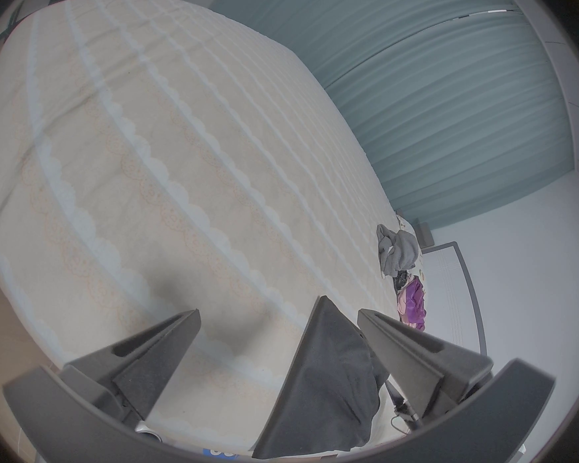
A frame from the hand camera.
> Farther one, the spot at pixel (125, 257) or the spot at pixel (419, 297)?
the spot at pixel (419, 297)
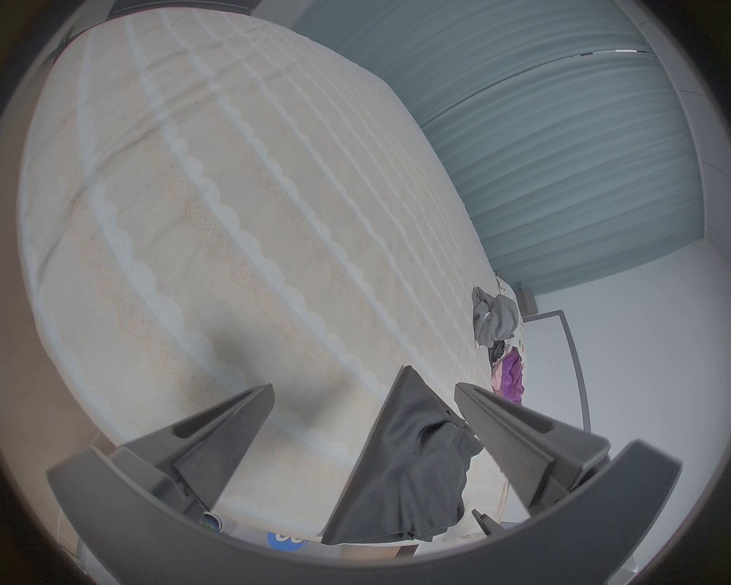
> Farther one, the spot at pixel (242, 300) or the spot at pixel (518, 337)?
the spot at pixel (518, 337)
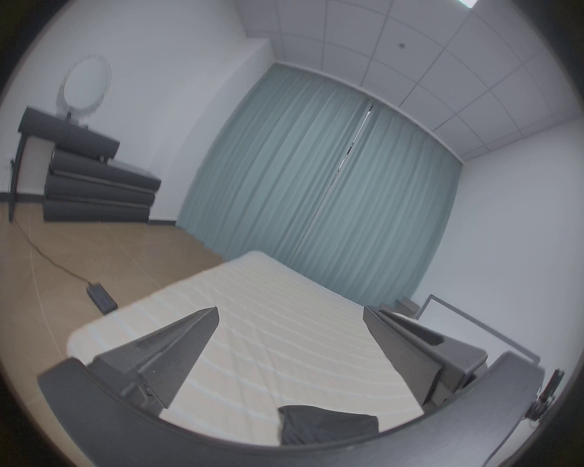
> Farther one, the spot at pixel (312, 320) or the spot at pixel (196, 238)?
the spot at pixel (196, 238)
